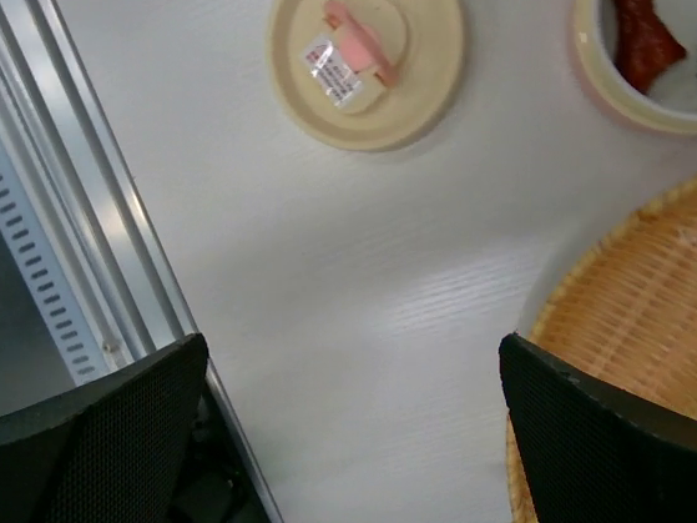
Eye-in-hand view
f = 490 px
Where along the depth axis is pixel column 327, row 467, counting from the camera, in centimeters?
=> Roughly 36.7 centimeters.
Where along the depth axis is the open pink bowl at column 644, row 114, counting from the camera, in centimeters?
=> Roughly 22.1 centimeters.
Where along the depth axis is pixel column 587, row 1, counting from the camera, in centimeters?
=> Roughly 21.6 centimeters.
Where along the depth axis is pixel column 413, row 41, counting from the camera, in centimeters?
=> Roughly 27.8 centimeters.
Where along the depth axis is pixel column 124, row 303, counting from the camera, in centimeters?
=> Roughly 37.8 centimeters.
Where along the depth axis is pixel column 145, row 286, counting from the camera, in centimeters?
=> Roughly 37.1 centimeters.
